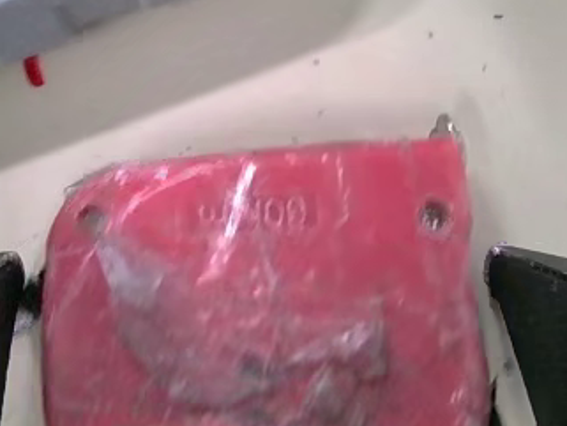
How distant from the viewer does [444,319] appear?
88 mm

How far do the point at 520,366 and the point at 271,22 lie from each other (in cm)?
6.3

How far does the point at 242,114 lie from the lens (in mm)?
110

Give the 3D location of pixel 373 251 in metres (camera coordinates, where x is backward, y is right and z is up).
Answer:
(-0.089, 0.011, -0.005)

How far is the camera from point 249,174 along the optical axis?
0.296 ft

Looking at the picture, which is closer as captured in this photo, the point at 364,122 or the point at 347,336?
the point at 347,336

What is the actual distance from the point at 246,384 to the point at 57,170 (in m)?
0.048

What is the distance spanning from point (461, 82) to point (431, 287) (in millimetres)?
39

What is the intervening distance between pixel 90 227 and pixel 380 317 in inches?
1.51

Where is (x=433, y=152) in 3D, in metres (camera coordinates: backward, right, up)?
(-0.094, 0.019, 0.008)

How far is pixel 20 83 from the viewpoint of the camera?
0.110m

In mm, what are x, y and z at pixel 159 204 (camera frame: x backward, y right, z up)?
(-89, -16, 1)

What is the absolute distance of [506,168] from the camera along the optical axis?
0.361 feet

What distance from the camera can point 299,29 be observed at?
0.113 meters

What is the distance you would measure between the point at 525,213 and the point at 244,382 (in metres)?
0.052

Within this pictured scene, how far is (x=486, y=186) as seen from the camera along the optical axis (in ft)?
0.360

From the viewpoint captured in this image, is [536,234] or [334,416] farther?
[536,234]

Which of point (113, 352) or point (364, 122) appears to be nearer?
point (113, 352)

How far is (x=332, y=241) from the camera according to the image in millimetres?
89

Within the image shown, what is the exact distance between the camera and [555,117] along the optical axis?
112mm

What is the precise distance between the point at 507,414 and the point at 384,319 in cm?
2.8
